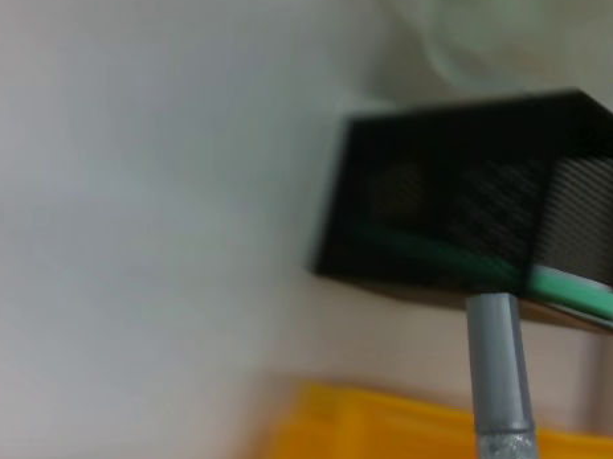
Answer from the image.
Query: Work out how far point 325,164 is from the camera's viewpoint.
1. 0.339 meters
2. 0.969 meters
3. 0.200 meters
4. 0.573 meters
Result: 1
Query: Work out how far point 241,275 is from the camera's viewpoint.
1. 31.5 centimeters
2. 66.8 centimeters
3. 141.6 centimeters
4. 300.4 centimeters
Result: 1
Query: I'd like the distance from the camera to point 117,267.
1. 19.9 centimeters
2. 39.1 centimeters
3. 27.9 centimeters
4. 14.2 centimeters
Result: 3
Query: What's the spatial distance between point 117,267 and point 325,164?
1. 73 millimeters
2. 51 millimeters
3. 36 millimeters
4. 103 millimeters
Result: 4
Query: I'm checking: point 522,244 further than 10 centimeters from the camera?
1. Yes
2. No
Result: 1
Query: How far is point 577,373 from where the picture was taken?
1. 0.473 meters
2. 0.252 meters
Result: 1
